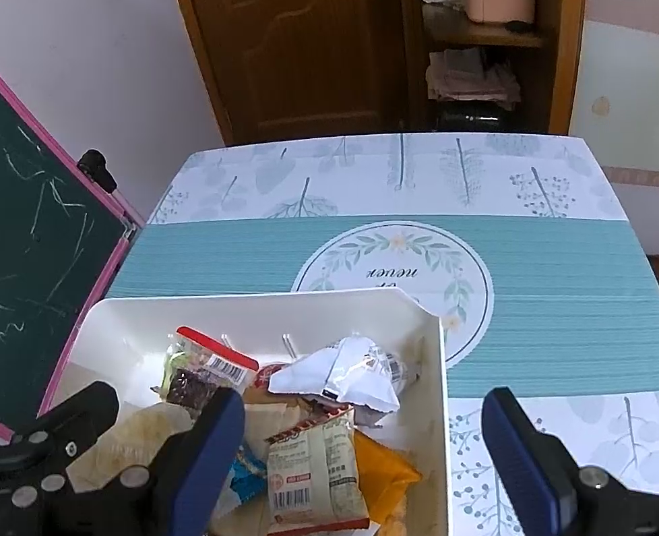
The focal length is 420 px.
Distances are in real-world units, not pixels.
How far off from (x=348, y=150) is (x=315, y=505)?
1.623ft

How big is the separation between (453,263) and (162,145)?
127.8 centimetres

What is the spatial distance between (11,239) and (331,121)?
1383 millimetres

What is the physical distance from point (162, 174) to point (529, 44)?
123.8 cm

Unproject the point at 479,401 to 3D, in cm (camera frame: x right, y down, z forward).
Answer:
(12.0, 10.8, 30.5)

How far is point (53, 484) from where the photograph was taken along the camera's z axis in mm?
73

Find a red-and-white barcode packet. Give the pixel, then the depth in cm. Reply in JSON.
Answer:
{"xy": [313, 474], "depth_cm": 22.2}

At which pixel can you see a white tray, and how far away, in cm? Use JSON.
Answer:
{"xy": [438, 427], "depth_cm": 22.8}

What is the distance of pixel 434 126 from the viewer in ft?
4.009

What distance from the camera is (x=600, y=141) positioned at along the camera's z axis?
87.2cm

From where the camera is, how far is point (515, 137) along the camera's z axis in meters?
0.554

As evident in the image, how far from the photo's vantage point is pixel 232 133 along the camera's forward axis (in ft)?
5.873

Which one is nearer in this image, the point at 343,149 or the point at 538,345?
the point at 538,345

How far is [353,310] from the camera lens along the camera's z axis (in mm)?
311

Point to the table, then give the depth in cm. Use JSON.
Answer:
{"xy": [563, 251], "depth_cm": 39.1}

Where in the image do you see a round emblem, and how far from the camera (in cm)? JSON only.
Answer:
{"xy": [395, 272], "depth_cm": 41.6}

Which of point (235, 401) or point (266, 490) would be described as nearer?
point (235, 401)

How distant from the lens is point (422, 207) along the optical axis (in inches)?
18.69

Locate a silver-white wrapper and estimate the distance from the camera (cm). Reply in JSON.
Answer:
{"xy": [348, 372], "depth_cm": 26.3}

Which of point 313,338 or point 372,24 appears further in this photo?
point 372,24

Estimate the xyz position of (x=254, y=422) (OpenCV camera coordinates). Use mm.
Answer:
(-56, 112, 283)

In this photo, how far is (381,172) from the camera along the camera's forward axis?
1.764 ft
